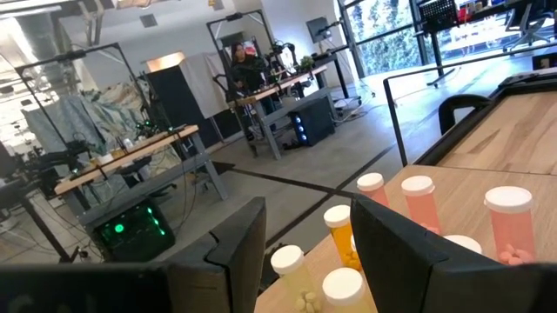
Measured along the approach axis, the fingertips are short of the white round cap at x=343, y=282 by 6.8 cm.
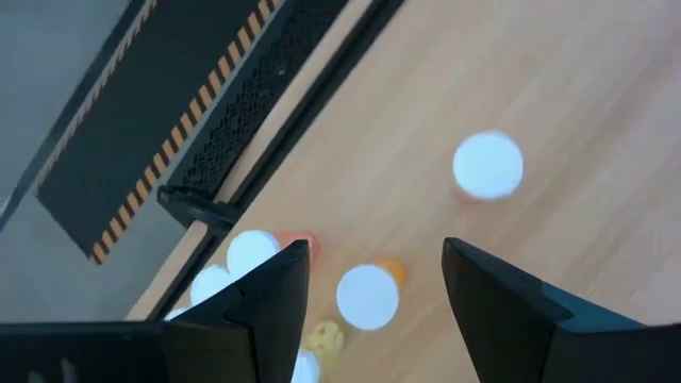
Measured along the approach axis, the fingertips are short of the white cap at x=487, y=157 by 3.7 cm.
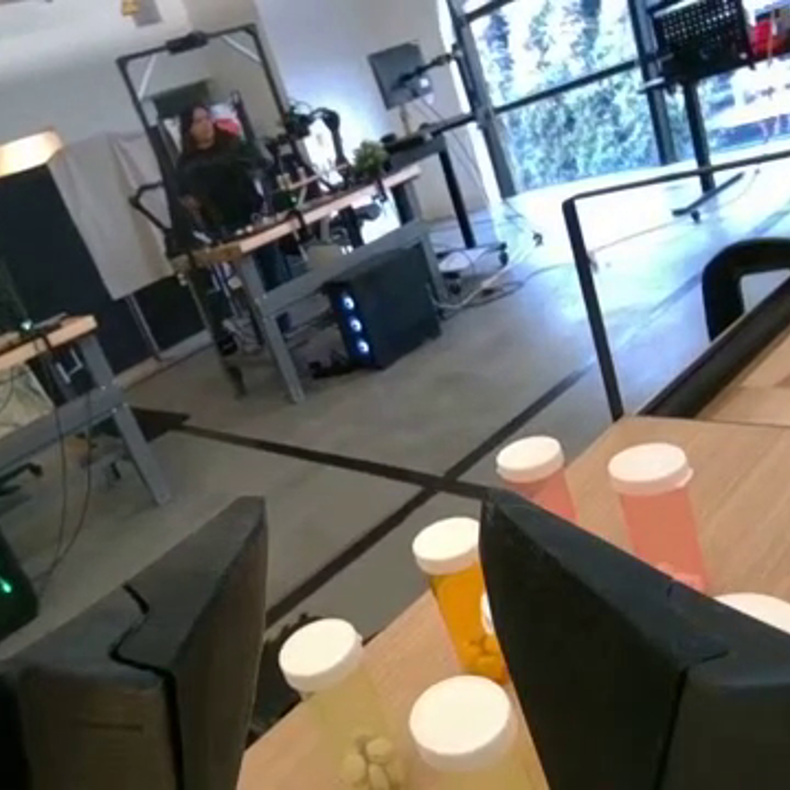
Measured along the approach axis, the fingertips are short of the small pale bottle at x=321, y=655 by 9.6 cm.
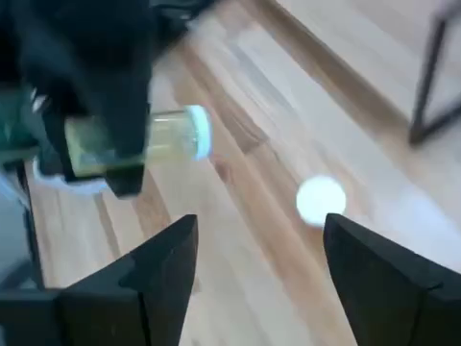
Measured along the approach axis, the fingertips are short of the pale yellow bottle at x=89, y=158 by 3.6 cm.
